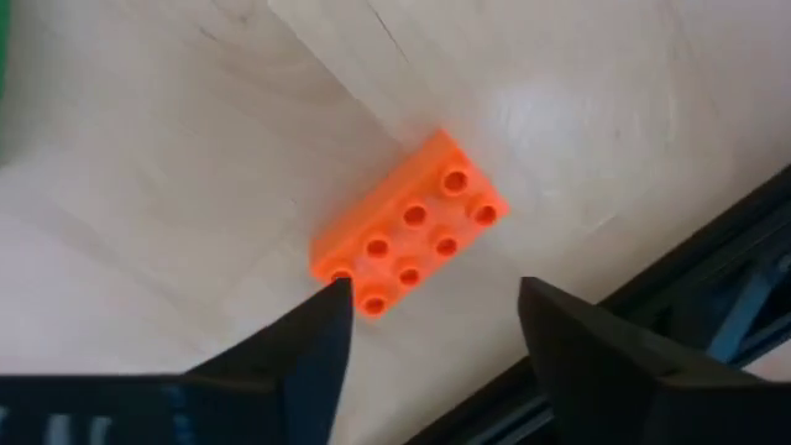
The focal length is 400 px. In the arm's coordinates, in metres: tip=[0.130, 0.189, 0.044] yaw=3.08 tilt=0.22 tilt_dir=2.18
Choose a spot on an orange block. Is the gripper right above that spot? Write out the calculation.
Orange block: pixel (408, 239)
Spot straight below the gripper: (414, 227)
Offset right in the image ≈ -0.002 m
Offset up in the image ≈ -0.006 m
Image right, in the arm's axes = (cos(yaw), sin(yaw)) = (cos(3.08), sin(3.08)) = (-0.998, 0.062)
Image up, in the arm's axes = (-sin(yaw), cos(yaw)) = (-0.062, -0.998)
Move = offset right * image right + offset up * image up = -0.002 * (-0.998, 0.062) + (-0.006) * (-0.062, -0.998) = (0.002, 0.006) m
Target = tip + move = (0.130, 0.189) + (0.002, 0.006) = (0.132, 0.195) m
Length of the move = sqrt(0.002^2 + 0.006^2) = 0.006 m
Lined up (within 0.02 m)? 0.006 < 0.02, so yes
